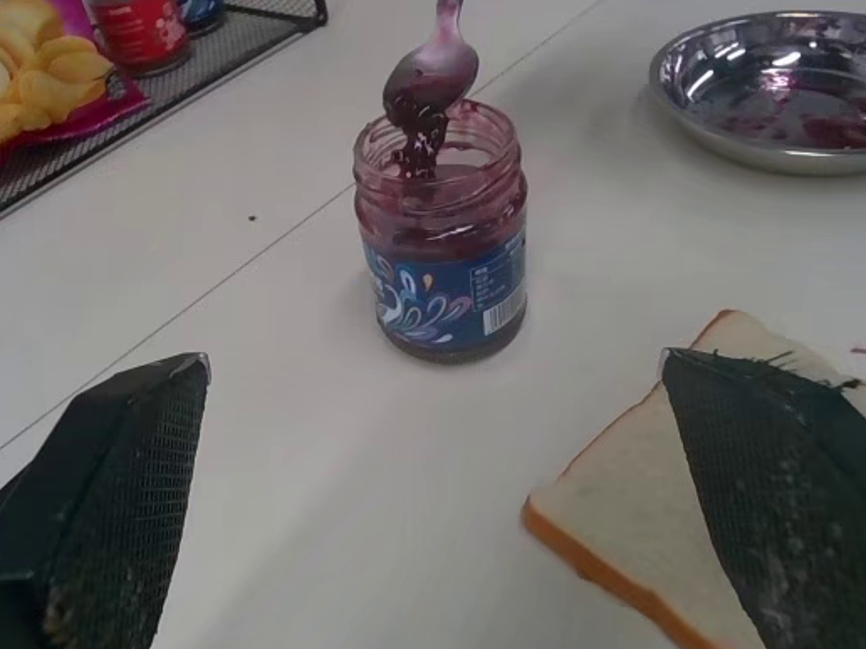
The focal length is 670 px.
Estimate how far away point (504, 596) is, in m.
0.192
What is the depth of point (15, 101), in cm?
38.1
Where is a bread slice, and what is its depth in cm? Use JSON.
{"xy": [623, 517], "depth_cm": 19.6}
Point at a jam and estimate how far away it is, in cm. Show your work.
Location: (440, 203)
Edge pixels: (367, 249), (525, 218)
Size in the image = sqrt((525 - 367)**2 + (249 - 218)**2) = 161 px
Actual size ~ 5.4 cm
Distance = focal length * actual size / size in the image = 670 * 5.4 / 161 = 22.5 cm
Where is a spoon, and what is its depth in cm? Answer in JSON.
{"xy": [433, 76], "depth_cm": 20.0}
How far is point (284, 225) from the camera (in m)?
0.337
